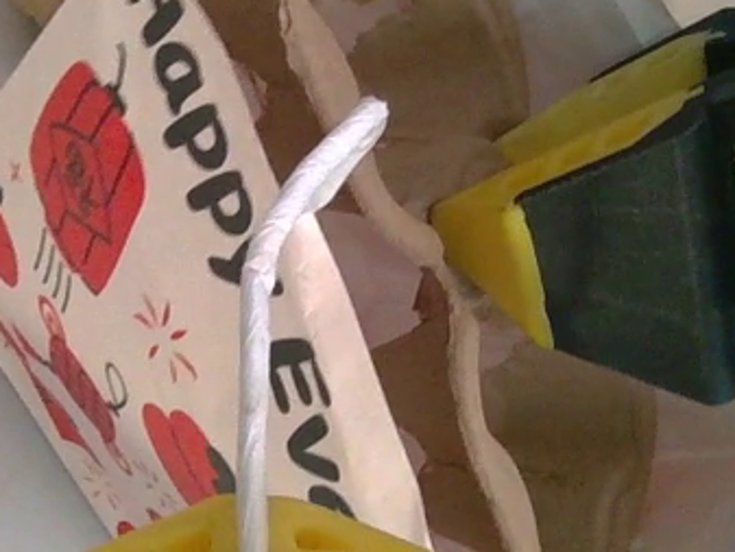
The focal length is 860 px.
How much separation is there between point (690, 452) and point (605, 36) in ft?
0.383

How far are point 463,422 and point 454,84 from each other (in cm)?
9.3

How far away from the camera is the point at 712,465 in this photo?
0.816ft

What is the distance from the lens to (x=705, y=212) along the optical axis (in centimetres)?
16.1

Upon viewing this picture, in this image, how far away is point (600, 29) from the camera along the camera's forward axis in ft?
0.778

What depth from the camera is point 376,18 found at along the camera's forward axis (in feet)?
0.775

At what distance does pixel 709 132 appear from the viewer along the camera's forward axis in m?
0.158

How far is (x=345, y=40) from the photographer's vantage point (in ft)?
0.788

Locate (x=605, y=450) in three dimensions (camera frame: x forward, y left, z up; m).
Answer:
(0.262, -0.067, -0.050)

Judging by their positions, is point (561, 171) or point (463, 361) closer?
point (561, 171)

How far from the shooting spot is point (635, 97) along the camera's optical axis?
20.1 centimetres

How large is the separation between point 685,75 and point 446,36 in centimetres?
6.7

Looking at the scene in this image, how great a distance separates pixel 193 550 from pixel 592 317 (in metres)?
0.120

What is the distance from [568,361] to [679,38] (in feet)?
0.316

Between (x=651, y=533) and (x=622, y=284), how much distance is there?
0.110m

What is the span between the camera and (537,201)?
6.82 inches

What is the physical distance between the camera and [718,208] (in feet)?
0.534

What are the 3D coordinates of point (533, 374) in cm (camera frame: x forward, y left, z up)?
(26.4, -4.8, -2.8)

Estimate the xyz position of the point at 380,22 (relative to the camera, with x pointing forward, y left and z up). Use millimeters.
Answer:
(237, -3, 70)
